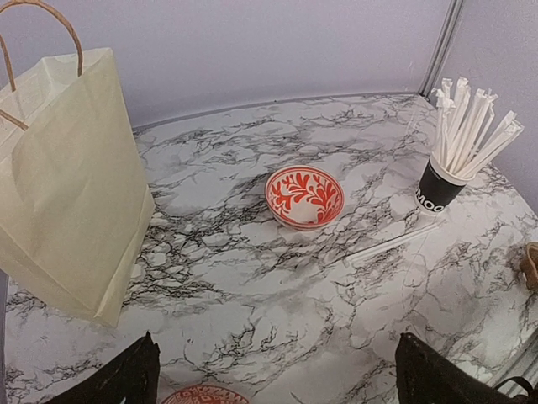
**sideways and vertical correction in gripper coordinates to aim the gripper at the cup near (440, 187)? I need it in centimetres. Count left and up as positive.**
[-27.3, -5.5]

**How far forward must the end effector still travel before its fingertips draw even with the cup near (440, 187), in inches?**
13.0

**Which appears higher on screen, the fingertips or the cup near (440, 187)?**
the cup near (440, 187)

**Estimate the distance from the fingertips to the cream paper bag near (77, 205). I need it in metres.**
0.230

